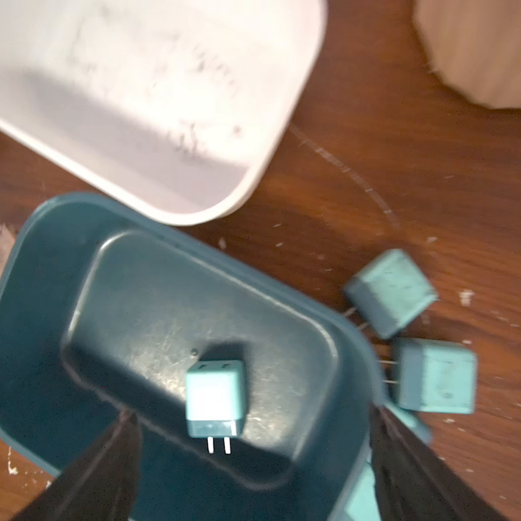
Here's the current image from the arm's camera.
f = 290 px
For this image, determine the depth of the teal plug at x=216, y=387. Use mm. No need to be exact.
Around 203 millimeters.
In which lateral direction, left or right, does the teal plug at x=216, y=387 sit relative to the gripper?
Left.
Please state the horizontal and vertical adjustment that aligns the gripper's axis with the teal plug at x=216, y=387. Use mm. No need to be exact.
Left 21 millimeters, down 76 millimeters.
